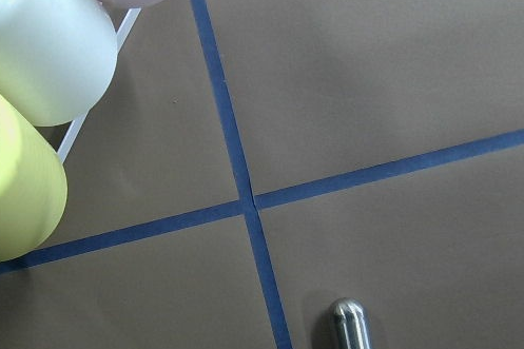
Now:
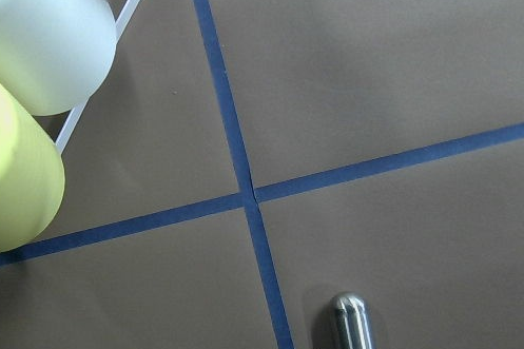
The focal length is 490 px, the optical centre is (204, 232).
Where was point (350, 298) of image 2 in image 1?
[349, 305]
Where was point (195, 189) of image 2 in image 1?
[195, 196]
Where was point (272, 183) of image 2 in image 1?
[271, 191]
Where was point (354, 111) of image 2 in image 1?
[352, 119]
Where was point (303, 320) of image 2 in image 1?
[302, 325]
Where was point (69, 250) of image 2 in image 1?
[71, 257]
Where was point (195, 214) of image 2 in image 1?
[195, 221]
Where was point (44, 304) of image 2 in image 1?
[47, 310]
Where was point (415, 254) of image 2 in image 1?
[413, 260]
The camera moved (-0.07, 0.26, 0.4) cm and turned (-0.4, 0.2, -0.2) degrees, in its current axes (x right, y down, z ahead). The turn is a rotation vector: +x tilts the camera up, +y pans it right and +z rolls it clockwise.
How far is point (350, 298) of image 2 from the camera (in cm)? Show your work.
Same point in image 1: (349, 305)
Lens distortion: small
Without the rotation = (349, 305) rotated by (0.4, -0.2, 0.2) degrees = (347, 302)
Parallax in y = 302 - 298 = 4 px, too small to triangulate
Estimated depth ≈ 30.2 cm
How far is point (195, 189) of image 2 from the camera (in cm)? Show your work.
Same point in image 1: (195, 196)
Lens distortion: small
Without the rotation = (195, 196) rotated by (0.4, -0.2, 0.2) degrees = (193, 193)
Parallax in y = 193 - 189 = 4 px, too small to triangulate
Estimated depth ≈ 32.0 cm
